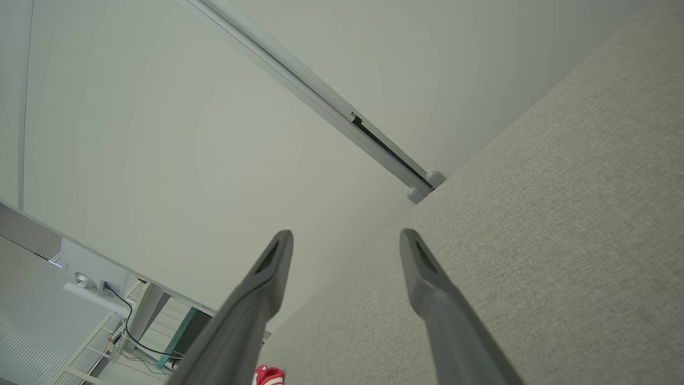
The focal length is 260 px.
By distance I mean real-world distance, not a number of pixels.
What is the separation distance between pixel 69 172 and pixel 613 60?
4.249 ft

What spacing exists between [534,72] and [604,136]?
0.477 m

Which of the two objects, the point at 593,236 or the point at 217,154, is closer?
the point at 593,236

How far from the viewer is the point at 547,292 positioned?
180 millimetres

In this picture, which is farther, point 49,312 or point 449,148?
point 49,312

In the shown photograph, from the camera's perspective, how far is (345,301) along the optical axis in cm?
41.6

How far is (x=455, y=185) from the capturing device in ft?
1.200

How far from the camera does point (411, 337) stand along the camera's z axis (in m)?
0.255

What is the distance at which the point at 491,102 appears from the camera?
0.609m

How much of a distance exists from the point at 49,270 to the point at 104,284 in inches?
70.93

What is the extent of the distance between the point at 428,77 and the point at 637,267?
1.848ft

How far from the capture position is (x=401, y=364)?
0.246 meters

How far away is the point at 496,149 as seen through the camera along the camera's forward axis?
337 millimetres

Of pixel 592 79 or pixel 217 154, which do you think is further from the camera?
pixel 217 154

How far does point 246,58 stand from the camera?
606mm

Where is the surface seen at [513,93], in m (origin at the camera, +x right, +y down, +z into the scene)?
(0.394, -0.279, 0.593)

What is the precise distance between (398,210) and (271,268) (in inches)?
29.17

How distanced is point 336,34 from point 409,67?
0.572 feet

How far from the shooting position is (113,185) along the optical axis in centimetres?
83.7

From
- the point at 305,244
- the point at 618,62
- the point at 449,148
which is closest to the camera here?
the point at 618,62

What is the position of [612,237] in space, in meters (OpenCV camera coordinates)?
(0.177, 0.014, 0.165)

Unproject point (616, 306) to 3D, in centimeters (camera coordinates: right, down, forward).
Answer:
(15.8, 5.2, 14.4)

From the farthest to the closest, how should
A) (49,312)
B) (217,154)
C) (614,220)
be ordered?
1. (49,312)
2. (217,154)
3. (614,220)
